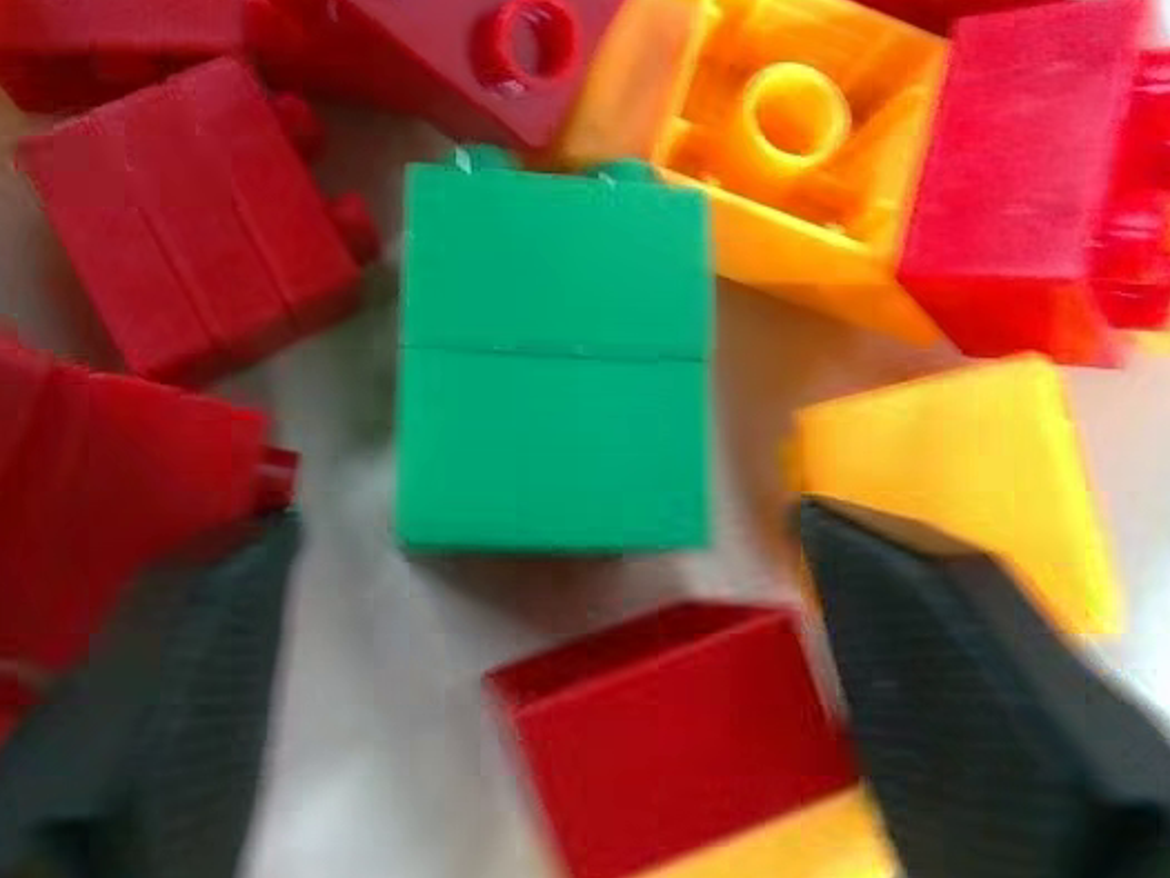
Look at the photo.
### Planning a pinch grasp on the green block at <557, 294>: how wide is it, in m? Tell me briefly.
The estimated width of the green block at <557, 294> is 0.033 m.

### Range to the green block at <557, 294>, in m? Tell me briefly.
From where the picture was taken, the green block at <557, 294> is about 0.094 m away.

